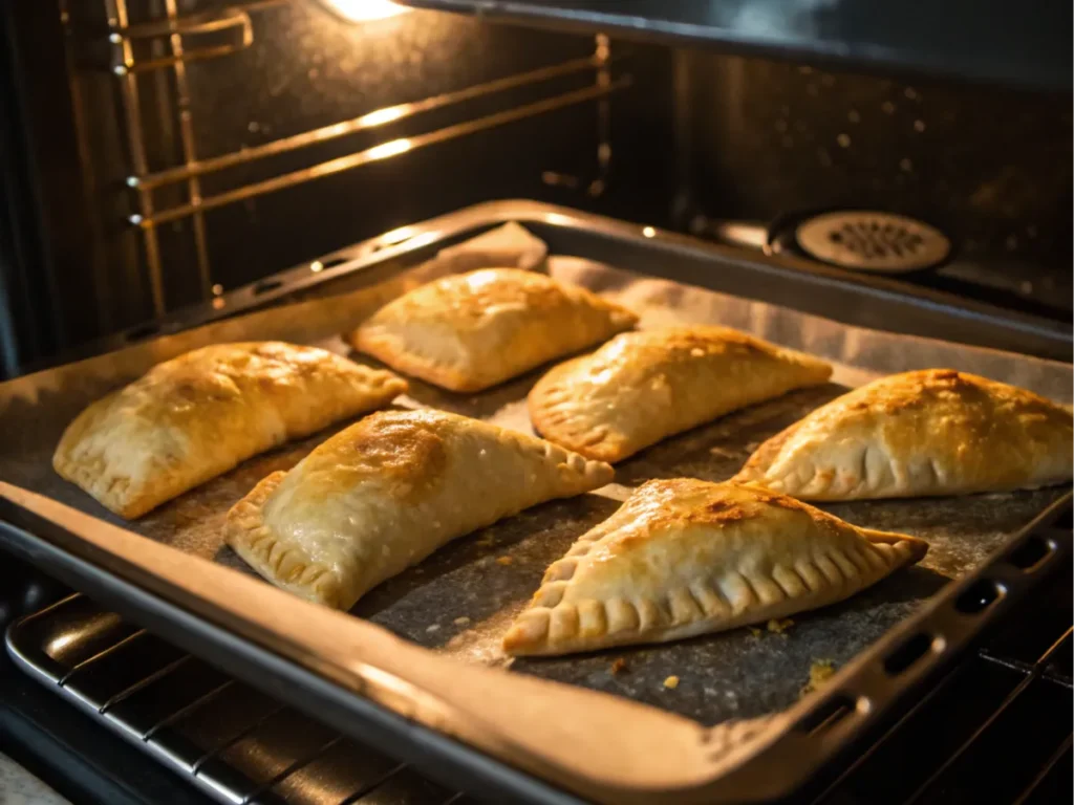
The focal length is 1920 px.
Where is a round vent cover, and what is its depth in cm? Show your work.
Position in the image: (873, 241)
Edges: (795, 234), (949, 248)
Size in pixels = sqrt((949 - 795)^2 + (248 - 234)^2) = 155 px
Real size ≈ 7.5 cm
Depth = focal length * real size / size in pixels = 1920 * 7.5 / 155 = 92.9 cm
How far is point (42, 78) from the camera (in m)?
0.768
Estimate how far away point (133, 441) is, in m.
0.748
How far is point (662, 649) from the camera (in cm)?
64.3
